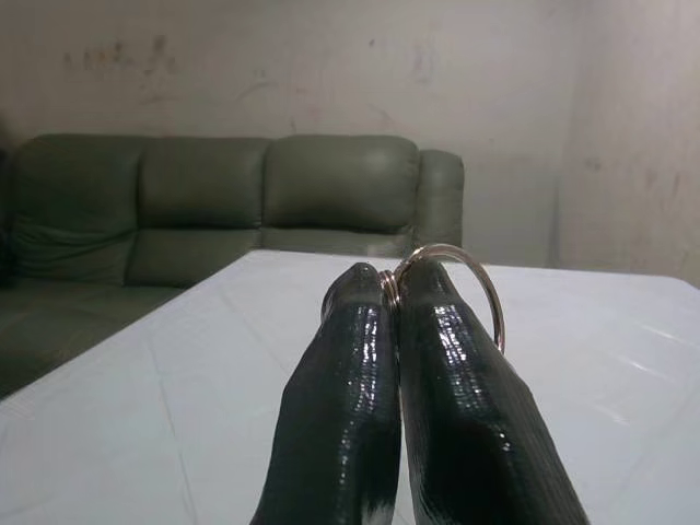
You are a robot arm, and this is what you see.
Distance of point (634, 182) from the lens? Use inches. Round it. Digits only.

43

Distance of point (188, 461) from the lens? Use inches. Round it. Digits only.

12

Distance of point (691, 210) from the lens? Use inches. Round it. Digits only.

35

